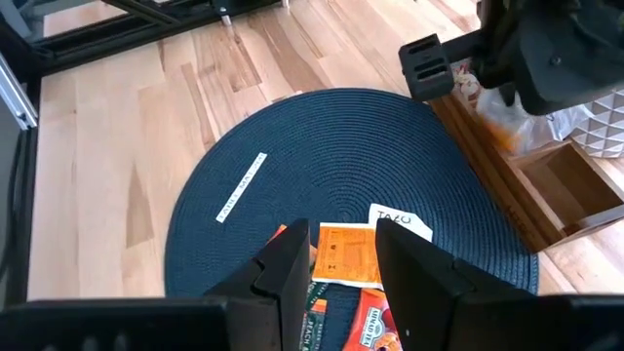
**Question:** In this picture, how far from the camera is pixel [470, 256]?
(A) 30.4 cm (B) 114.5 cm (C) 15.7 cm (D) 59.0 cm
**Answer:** A

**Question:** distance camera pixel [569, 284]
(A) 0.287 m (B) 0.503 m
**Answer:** A

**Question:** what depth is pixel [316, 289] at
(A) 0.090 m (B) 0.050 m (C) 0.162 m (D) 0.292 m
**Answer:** D

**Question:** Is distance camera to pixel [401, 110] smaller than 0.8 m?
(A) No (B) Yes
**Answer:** B

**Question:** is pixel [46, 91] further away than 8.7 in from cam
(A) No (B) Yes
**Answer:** B

